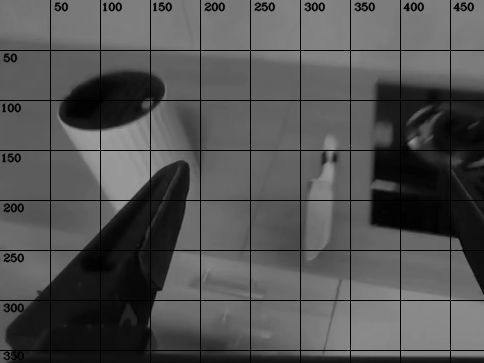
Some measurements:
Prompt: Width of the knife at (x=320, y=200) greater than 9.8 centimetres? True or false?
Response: false

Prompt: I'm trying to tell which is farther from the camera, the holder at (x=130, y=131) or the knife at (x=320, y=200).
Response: the knife

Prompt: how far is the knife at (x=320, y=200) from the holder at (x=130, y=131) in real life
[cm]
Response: around 29.4 centimetres

